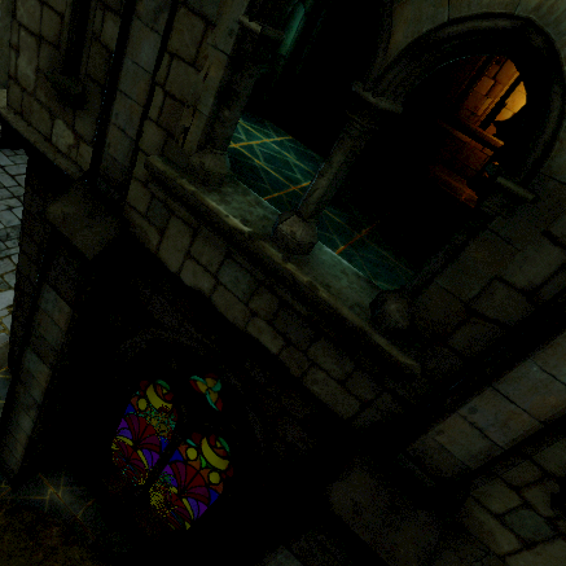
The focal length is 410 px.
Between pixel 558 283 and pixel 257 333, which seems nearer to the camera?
pixel 558 283

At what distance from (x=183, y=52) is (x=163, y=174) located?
0.91 m

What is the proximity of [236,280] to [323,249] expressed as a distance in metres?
0.79

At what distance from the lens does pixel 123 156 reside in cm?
378

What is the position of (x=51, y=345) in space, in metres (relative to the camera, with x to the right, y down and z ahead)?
(-2.86, 0.76, 4.73)

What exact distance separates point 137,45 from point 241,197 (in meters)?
1.49

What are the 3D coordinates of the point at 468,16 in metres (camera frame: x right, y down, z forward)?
(0.93, -1.37, 2.31)

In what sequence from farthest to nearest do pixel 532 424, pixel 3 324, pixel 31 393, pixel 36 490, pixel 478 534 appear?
1. pixel 3 324
2. pixel 36 490
3. pixel 31 393
4. pixel 478 534
5. pixel 532 424

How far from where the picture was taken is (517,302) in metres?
2.68

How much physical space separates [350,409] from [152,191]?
259cm

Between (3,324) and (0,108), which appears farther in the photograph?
(3,324)

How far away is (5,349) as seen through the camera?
8042 millimetres

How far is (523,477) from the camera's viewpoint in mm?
3023

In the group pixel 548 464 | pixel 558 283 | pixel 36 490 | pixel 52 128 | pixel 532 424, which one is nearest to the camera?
pixel 558 283

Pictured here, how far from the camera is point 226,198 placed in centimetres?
343

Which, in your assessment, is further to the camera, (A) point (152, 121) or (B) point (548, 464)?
(A) point (152, 121)

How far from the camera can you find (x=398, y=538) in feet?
10.2

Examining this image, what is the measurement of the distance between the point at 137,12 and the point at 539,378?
3.82 meters

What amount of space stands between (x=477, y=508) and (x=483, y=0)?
129 inches

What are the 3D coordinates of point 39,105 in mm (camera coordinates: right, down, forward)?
(-2679, -1937, 4248)

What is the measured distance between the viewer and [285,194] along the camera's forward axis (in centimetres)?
655

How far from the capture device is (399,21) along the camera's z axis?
2.45 meters

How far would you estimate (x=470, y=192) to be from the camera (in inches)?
495
